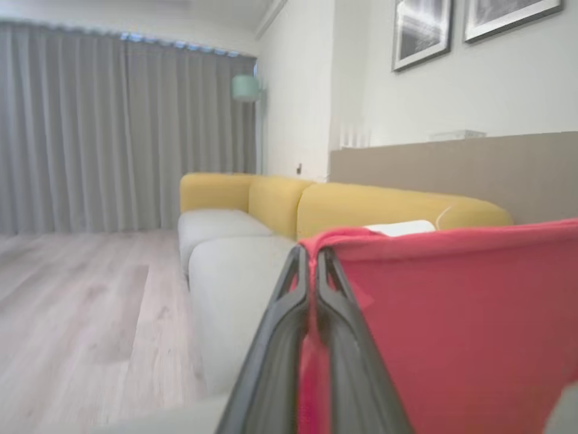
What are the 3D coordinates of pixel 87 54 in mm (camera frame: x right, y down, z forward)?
(-2084, -1684, 3174)

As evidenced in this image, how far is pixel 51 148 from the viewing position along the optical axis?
3.169 meters

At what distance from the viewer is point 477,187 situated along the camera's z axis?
1.030 meters

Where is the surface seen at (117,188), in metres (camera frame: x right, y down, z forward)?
(-1.907, -0.316, 3.410)

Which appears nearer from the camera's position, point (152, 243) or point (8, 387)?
point (8, 387)

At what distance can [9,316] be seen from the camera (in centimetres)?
148.2

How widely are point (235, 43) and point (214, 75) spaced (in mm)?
459

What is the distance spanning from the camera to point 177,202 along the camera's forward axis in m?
3.689

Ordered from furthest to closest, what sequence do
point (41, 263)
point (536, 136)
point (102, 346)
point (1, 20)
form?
point (1, 20) → point (41, 263) → point (102, 346) → point (536, 136)

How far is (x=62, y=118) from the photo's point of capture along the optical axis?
317.0 centimetres

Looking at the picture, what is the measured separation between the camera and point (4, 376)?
3.456ft

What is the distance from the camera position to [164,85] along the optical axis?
347.6 cm

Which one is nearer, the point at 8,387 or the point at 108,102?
the point at 8,387

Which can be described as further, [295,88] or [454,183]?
[295,88]

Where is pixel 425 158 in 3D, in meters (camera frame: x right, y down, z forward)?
(0.603, -0.259, 1.259)

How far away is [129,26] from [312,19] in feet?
7.003

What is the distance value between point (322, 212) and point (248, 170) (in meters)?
2.609

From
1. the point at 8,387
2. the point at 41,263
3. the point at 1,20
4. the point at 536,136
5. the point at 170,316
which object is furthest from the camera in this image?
the point at 1,20

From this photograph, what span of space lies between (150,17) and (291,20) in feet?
5.444

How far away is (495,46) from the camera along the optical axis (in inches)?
47.62

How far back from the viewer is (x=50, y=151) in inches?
124.84

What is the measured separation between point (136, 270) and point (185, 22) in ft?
9.348

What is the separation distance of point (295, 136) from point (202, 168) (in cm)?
156.0
